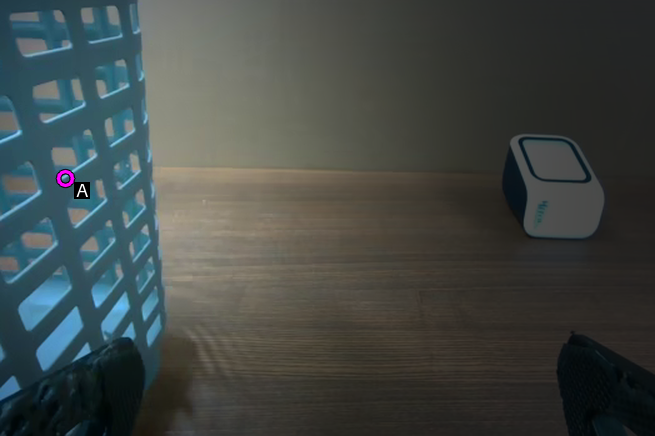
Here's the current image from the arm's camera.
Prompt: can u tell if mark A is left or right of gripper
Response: I'm going with left.

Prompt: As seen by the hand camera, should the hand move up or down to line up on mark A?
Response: Go up.

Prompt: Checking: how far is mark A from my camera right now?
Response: Depth: 15.9 centimetres.

